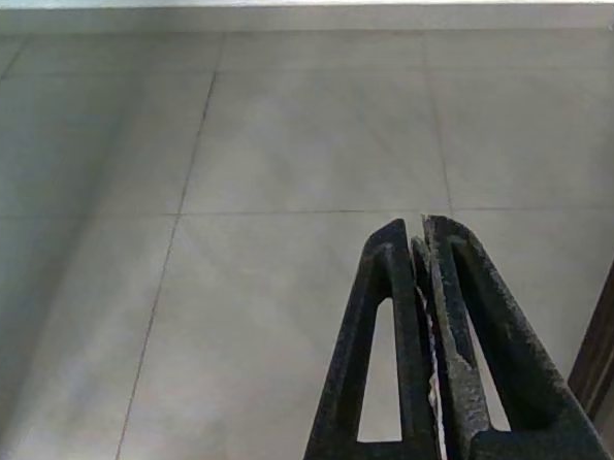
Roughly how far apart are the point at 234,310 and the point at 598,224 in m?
0.758

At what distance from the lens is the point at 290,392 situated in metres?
1.120

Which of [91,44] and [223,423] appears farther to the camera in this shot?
[91,44]

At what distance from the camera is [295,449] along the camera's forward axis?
1034 millimetres

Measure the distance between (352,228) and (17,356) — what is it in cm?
66.7

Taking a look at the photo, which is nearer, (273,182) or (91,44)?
(273,182)

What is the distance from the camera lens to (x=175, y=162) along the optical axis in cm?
155.6

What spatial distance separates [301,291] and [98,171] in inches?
23.34

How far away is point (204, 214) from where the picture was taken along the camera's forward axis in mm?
1436

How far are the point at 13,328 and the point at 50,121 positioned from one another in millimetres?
629

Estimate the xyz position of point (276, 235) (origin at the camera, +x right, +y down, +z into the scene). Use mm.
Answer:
(-59, 13, 1378)

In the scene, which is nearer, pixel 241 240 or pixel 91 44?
pixel 241 240

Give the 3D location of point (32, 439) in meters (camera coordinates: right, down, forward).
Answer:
(-0.441, 0.341, 1.106)

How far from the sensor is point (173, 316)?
125.3 cm

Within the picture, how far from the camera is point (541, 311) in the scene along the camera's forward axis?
46.61 inches

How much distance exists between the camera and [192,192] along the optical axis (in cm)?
148.6

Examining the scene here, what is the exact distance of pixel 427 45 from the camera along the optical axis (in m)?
1.840

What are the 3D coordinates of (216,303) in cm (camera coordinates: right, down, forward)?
(-16.7, 14.0, 126.8)

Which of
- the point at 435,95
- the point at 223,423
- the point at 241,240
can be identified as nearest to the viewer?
the point at 223,423

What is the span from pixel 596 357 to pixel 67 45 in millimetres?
1714

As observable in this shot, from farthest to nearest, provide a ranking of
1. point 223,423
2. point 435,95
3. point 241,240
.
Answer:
point 435,95
point 241,240
point 223,423

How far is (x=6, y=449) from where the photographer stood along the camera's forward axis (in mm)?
1098

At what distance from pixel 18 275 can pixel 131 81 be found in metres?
0.657
